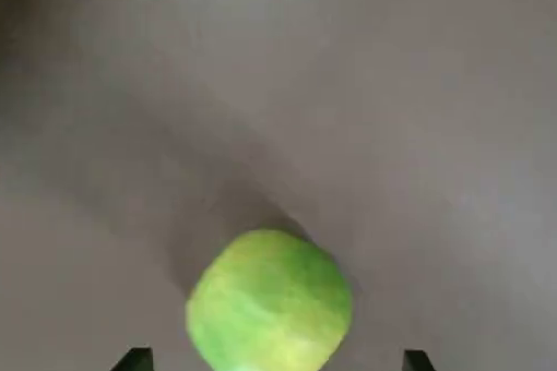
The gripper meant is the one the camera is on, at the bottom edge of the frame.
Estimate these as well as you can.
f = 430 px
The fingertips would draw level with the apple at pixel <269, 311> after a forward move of 1.3 inches.
